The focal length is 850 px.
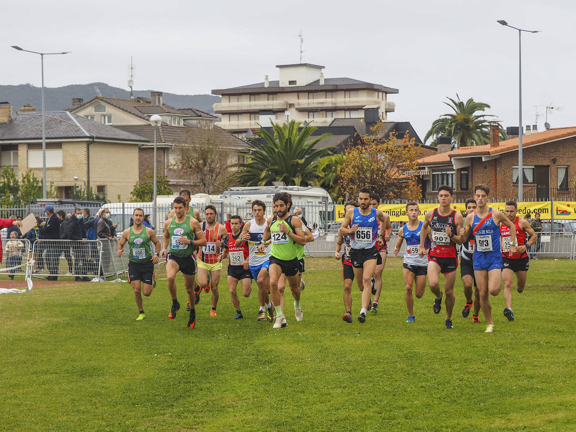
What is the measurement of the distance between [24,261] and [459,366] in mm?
17806

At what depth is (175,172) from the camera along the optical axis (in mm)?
68529

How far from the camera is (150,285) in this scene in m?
14.9

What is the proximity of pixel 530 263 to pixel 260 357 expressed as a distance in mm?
19398

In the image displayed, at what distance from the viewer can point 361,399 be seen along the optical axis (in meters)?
8.33

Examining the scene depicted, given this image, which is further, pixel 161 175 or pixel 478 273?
pixel 161 175

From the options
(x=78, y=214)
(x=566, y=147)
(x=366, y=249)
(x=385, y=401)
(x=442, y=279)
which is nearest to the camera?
(x=385, y=401)

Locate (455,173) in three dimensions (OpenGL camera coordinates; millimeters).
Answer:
(11133, 2829, -56566)

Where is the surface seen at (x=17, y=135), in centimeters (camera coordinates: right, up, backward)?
(-1850, 553, -5761)

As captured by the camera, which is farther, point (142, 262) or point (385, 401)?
point (142, 262)

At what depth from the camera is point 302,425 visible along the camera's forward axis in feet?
24.6

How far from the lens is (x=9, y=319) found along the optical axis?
1496 cm

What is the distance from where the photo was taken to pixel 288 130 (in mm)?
52398

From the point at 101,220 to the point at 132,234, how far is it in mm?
10911

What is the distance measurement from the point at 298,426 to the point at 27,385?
11.6 feet

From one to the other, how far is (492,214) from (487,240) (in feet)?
1.33

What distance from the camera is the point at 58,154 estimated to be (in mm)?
57386

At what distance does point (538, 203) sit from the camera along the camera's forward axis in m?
32.0

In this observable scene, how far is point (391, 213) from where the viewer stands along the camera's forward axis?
3348 cm

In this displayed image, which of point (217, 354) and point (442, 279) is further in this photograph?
point (442, 279)

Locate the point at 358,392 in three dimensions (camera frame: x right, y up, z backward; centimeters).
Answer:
(72, -179, -862)

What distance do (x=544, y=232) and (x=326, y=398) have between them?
24353 mm

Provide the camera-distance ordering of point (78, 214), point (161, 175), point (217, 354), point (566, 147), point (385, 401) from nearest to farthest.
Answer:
1. point (385, 401)
2. point (217, 354)
3. point (78, 214)
4. point (566, 147)
5. point (161, 175)
